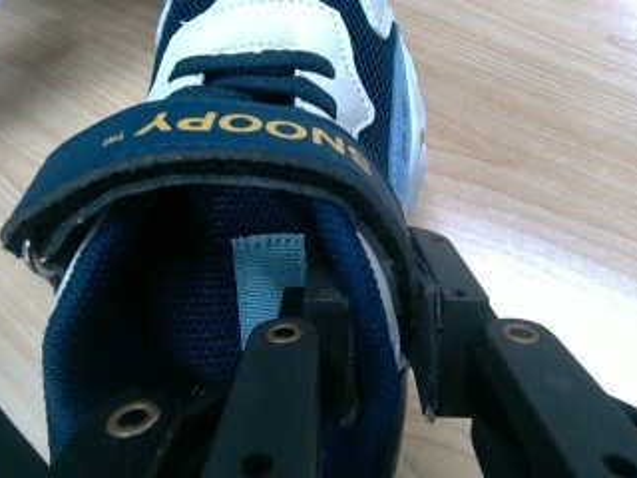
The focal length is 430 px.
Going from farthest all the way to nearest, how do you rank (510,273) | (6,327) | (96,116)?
(96,116) → (6,327) → (510,273)

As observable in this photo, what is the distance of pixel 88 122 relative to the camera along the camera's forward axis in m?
0.289

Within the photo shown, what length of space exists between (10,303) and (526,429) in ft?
0.924

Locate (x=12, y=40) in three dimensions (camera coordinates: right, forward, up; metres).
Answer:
(-0.234, 0.342, 0.152)

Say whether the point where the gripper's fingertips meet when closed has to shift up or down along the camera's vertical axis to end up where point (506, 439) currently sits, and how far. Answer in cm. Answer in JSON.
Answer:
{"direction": "down", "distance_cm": 2.4}

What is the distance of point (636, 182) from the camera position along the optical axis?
0.620 feet

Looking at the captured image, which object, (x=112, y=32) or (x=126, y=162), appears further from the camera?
(x=112, y=32)

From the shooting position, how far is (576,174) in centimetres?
19.7

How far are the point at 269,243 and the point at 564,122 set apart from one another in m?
0.185

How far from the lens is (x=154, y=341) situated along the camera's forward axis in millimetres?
92

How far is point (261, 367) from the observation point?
6.2 cm

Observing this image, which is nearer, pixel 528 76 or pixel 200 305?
pixel 200 305

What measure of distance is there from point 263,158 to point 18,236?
0.042 m

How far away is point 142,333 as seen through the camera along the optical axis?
0.296ft

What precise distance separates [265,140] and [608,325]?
173 mm

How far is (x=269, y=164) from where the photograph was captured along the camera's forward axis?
0.230ft

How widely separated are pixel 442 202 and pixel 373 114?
12.1cm

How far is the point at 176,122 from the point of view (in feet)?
0.224

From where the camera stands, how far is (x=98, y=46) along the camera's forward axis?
1.032 feet

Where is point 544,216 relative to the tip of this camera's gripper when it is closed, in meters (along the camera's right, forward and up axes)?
(0.090, 0.083, 0.017)

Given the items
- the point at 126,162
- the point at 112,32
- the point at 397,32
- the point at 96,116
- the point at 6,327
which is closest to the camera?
the point at 126,162

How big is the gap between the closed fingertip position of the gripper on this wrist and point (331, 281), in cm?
3.3

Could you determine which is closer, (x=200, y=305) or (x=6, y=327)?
(x=200, y=305)

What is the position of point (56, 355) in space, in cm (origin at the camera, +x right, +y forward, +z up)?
(-4.5, 7.7, -2.0)

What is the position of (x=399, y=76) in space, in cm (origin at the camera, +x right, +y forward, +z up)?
(2.1, 10.9, 4.1)

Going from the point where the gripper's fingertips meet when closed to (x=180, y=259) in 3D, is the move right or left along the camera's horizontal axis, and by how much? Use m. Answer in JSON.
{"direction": "left", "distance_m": 0.043}
